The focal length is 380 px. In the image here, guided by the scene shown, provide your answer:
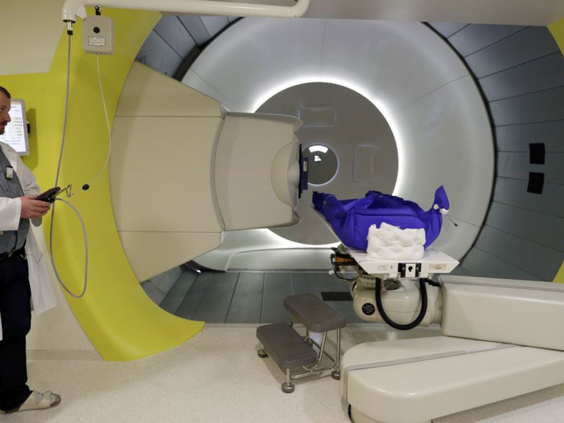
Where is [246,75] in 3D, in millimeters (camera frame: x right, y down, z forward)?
(-329, -1272, 3504)

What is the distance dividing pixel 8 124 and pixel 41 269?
0.82m

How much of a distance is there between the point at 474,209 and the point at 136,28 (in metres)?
3.43

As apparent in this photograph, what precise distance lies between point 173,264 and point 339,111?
2220 mm

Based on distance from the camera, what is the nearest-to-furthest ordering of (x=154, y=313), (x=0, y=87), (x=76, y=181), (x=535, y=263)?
(x=0, y=87) → (x=76, y=181) → (x=154, y=313) → (x=535, y=263)

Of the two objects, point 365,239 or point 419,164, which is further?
point 419,164

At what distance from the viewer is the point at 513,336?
1.88 metres

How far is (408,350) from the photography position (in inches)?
72.4

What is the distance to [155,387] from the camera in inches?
79.9

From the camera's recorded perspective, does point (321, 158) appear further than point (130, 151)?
Yes

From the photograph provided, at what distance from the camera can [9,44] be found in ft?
6.83

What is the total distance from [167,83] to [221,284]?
1961 mm

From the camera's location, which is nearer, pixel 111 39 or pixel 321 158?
pixel 111 39

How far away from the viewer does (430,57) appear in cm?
359

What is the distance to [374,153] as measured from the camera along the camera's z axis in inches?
149

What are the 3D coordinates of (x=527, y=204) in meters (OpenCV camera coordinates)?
(2.24, -0.07, 3.40)

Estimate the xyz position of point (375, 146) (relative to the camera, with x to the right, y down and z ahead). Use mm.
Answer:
(947, -664, 3779)

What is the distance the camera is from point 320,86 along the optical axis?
3680 millimetres

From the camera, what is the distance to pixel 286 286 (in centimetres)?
356

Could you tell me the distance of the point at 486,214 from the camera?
12.5ft

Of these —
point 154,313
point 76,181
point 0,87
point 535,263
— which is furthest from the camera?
point 535,263

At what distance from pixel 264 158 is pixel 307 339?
49.5 inches

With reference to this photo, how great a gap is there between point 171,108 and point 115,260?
1.03m
